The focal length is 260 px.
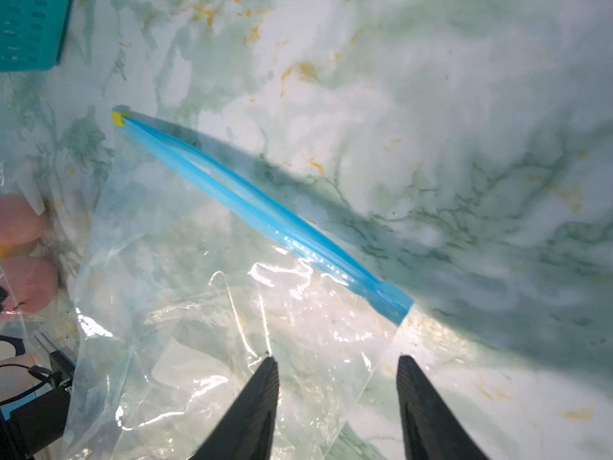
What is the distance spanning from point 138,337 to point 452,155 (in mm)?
300

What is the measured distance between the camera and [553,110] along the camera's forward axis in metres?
0.079

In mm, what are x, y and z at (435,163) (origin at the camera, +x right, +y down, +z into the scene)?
(54, -26, 101)

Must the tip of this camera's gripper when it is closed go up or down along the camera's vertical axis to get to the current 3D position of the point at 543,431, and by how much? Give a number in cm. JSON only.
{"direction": "down", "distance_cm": 2.7}

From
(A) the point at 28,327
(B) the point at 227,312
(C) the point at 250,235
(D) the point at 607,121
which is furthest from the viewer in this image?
(A) the point at 28,327

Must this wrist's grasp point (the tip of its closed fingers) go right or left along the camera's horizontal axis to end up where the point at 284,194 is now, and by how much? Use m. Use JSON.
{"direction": "left", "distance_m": 0.021}

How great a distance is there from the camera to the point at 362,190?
0.395 ft

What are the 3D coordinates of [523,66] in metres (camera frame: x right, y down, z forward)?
(0.075, -0.053, 0.081)

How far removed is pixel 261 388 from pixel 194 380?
0.183m

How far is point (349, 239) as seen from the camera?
12.8 cm

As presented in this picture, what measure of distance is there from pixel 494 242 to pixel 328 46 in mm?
108

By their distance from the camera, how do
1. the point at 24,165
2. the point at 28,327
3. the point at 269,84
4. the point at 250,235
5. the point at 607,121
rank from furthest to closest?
the point at 28,327
the point at 24,165
the point at 250,235
the point at 269,84
the point at 607,121

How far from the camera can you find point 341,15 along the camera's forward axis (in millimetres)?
112

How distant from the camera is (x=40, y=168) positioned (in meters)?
0.342

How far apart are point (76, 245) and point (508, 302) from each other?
16.12 inches

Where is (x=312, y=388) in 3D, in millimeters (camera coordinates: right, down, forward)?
(5, 90, 159)

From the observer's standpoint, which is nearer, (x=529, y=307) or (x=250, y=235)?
(x=529, y=307)

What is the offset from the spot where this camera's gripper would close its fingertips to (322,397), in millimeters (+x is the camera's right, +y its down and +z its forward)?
(0, 45, 61)

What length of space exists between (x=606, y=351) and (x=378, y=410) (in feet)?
0.327

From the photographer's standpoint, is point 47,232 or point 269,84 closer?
point 269,84

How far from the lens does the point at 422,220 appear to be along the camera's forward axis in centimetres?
10.8

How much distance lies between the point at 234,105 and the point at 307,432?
19.5 cm

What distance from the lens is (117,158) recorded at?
237mm

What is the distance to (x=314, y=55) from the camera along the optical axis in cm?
12.2

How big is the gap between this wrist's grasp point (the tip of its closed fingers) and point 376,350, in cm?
4.5

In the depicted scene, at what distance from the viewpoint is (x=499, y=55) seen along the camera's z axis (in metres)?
0.084

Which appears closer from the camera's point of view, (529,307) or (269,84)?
(529,307)
